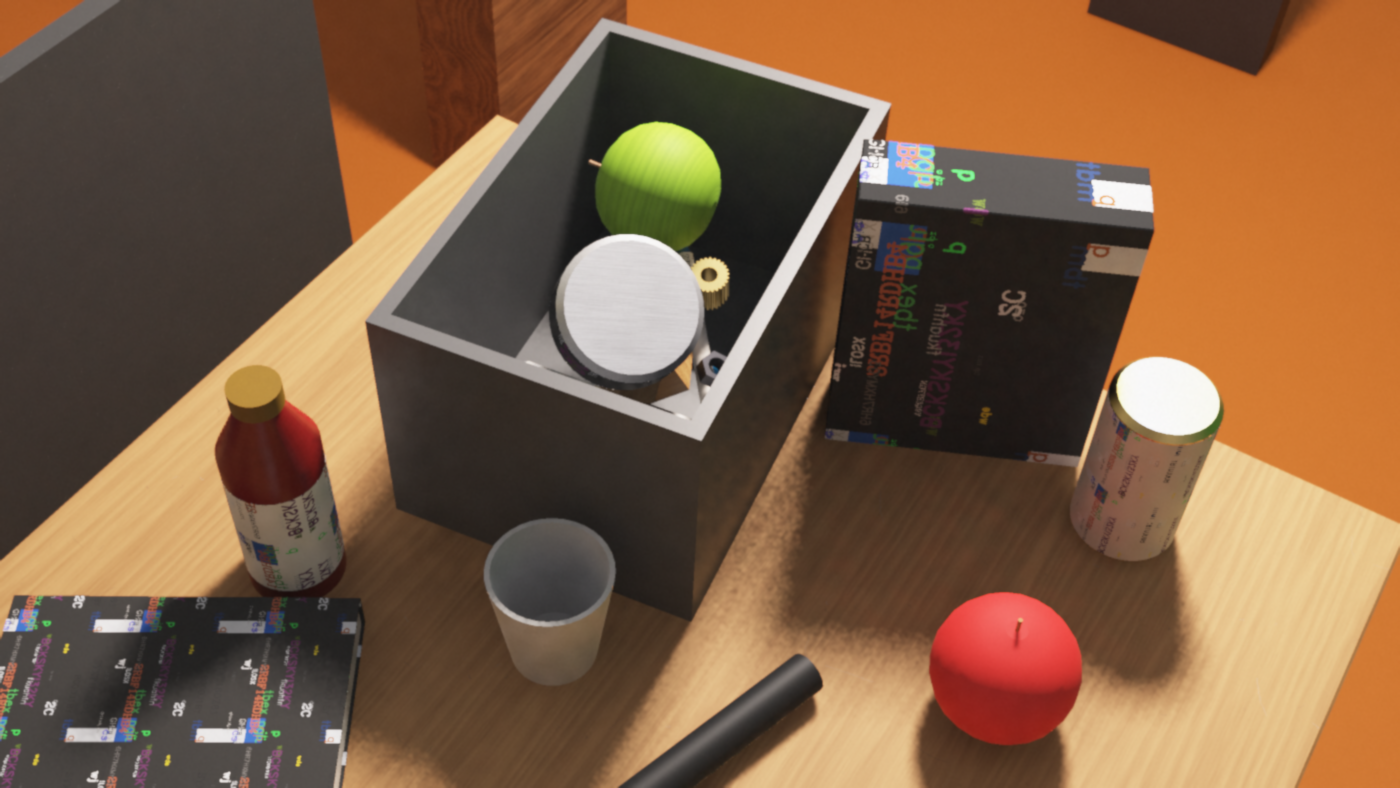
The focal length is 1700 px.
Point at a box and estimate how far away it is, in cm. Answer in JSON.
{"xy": [984, 299], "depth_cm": 99.1}
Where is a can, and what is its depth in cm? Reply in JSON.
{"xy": [626, 312], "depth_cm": 95.1}
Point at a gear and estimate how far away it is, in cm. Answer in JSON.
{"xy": [712, 282], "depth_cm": 104.1}
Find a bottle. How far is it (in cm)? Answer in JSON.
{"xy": [278, 489], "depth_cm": 92.4}
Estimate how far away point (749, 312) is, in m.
1.17
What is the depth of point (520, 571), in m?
0.97
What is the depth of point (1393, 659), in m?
2.04
